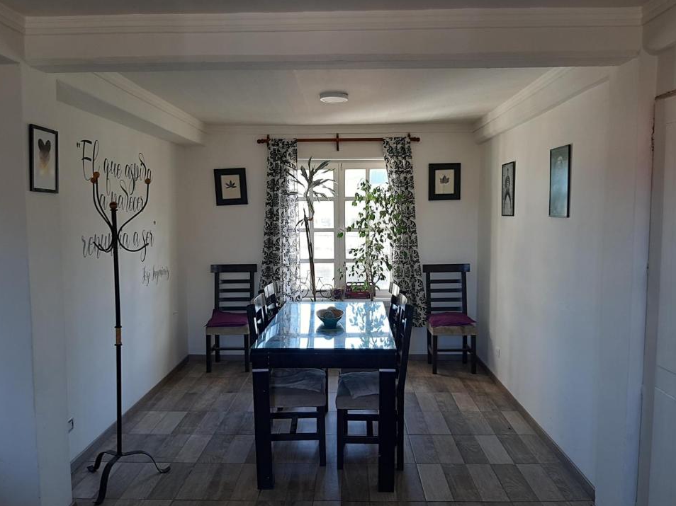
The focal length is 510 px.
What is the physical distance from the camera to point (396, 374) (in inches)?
123

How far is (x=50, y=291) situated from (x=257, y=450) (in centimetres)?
139

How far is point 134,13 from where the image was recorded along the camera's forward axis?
220cm

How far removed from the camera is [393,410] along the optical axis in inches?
113

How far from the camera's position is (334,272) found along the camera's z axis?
547 centimetres

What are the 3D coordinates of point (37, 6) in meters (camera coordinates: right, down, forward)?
(-1.25, -1.02, 2.11)

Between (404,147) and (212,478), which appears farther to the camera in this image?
(404,147)

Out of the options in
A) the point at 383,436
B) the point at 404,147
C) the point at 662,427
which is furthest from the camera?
the point at 404,147

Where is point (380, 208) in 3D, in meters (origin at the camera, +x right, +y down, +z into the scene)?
(0.44, -0.45, 5.20)

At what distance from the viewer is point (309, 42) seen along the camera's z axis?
2.22 meters

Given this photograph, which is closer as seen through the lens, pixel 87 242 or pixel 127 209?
pixel 87 242

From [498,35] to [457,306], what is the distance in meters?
3.39

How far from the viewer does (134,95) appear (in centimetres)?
343

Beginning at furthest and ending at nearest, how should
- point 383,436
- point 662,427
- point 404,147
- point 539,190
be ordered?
point 404,147 > point 539,190 > point 383,436 > point 662,427

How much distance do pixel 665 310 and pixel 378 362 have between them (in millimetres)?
1372

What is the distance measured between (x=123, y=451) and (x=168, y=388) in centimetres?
122

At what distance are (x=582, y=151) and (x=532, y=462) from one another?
1911 millimetres

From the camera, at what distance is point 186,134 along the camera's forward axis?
4.56 m

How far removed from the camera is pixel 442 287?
5256 mm

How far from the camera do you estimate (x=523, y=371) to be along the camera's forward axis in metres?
3.94

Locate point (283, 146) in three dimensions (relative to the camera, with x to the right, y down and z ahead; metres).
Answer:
(-0.55, -1.08, 5.14)

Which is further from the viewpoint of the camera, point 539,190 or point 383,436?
point 539,190

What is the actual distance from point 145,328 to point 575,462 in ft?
10.8
